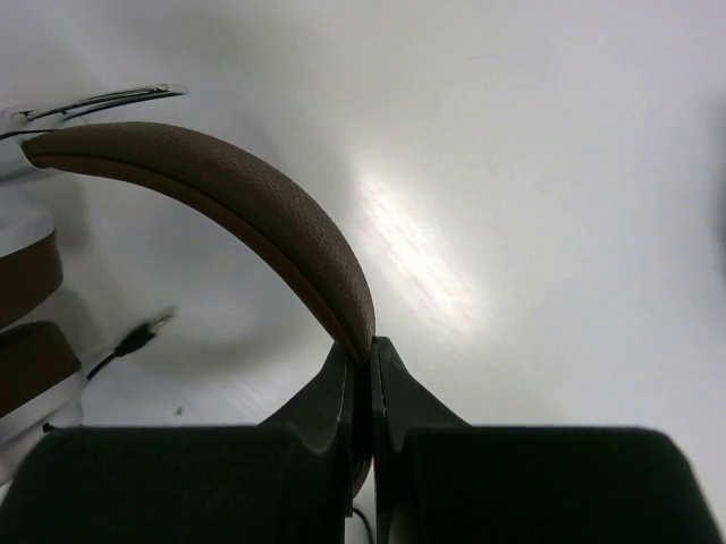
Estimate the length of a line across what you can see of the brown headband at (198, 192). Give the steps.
Actual size: about 8.7 cm
Endpoints: (88, 126), (372, 298)
Size in pixels = sqrt((372 - 88)^2 + (298 - 126)^2) = 332 px
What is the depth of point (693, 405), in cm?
28.4
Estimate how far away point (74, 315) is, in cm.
21.6
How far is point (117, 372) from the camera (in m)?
0.227
